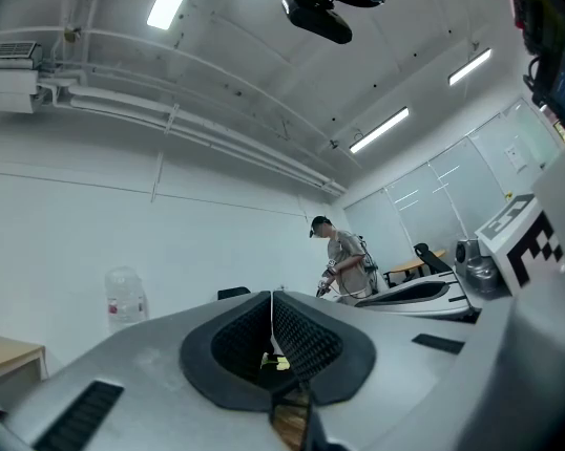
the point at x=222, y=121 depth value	6.9 ft
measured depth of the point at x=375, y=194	10.9 ft
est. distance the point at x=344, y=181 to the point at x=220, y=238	11.2 ft
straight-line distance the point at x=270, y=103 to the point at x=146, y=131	6.3 ft
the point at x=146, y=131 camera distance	4.5 ft
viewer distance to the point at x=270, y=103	7.2 ft
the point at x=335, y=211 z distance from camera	13.1 ft
